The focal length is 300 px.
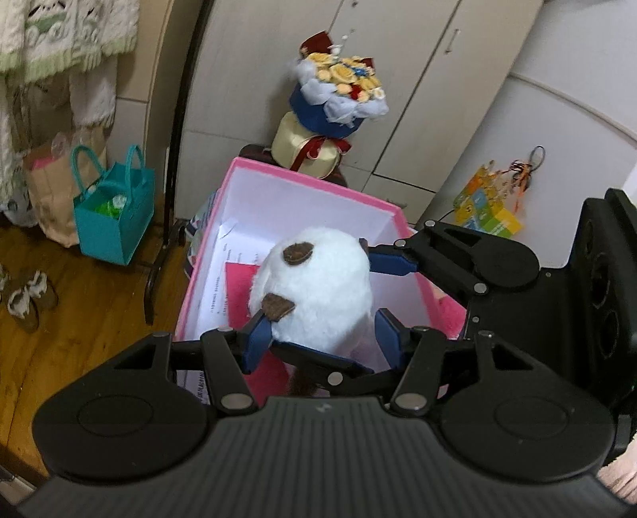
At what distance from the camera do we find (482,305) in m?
0.139

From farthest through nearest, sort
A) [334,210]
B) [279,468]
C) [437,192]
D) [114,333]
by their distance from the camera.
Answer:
[437,192] > [114,333] > [334,210] > [279,468]

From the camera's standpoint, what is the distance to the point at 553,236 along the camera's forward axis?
0.675 metres

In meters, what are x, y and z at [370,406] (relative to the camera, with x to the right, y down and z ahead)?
(0.010, 0.034, 0.056)

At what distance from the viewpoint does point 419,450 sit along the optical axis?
0.142 feet

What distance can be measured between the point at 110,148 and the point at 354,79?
96.0cm

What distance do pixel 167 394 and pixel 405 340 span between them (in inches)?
3.42

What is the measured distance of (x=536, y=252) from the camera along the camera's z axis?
2.376ft

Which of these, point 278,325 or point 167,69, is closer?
point 278,325

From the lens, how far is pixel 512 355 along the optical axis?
2.95 inches

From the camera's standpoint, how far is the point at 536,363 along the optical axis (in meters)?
0.065

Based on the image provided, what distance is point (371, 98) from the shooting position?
65.8 cm

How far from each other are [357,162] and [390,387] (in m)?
1.025

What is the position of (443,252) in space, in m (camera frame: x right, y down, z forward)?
(0.080, 0.004, 0.184)

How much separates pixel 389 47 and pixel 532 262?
0.894 m

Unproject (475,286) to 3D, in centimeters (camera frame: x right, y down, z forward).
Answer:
(8.6, 2.3, 14.9)

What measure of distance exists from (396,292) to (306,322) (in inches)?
7.49

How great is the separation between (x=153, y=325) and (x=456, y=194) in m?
1.257

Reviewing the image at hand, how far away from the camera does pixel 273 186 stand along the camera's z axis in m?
0.323

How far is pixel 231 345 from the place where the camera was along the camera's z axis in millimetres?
105

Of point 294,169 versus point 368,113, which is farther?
point 294,169

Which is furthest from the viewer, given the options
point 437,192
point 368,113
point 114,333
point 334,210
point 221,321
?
point 437,192

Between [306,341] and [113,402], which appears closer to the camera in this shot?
[113,402]
